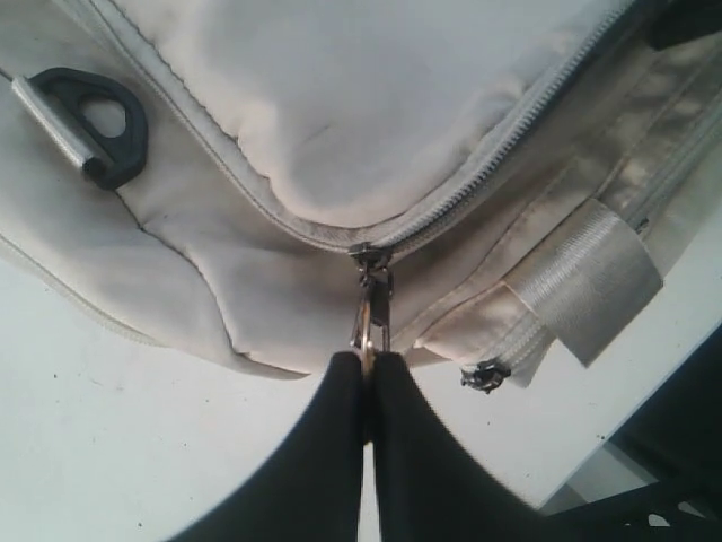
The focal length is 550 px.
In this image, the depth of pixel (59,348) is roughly 34.7 cm.
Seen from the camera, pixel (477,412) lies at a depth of 30.2 cm.
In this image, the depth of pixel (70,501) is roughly 34.0 cm.
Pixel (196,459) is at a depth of 32.8 cm.
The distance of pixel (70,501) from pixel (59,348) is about 9.3 cm.
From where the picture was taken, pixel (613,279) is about 16.1 cm away.
